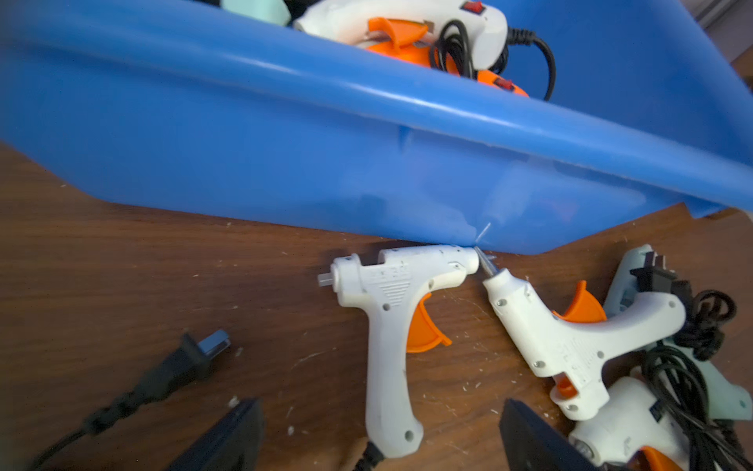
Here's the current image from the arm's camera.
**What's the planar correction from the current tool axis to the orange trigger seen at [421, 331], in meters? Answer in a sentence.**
The gripper should go 0.028 m right and 0.028 m down.

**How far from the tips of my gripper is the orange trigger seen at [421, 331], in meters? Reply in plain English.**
Distance from the fingertips to the orange trigger seen at [421, 331]: 0.077 m.

